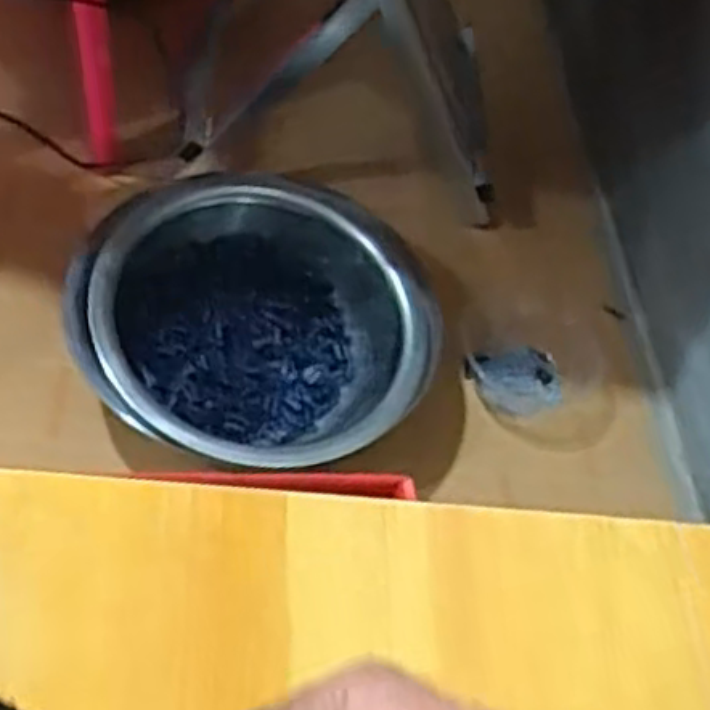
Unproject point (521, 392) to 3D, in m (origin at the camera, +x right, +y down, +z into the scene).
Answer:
(0.163, 0.034, 1.092)

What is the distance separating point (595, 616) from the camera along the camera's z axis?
37.3 centimetres

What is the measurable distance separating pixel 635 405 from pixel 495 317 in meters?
0.162

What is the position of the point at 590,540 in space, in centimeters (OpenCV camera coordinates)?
(8.2, 6.4, 39.1)

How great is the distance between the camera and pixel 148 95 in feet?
3.939

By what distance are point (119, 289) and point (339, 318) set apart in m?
0.214

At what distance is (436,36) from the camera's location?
1234 millimetres

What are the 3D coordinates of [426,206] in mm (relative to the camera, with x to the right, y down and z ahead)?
(81, -176, 1243)

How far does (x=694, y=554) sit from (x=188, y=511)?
0.180 meters

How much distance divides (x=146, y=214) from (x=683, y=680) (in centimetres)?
71.6

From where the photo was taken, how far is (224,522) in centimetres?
36.9

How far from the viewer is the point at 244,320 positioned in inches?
38.36

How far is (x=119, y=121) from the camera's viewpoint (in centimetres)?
120.9

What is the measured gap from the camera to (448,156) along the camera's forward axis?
52.90 inches

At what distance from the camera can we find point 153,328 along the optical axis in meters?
0.951

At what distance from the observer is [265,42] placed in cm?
112.1
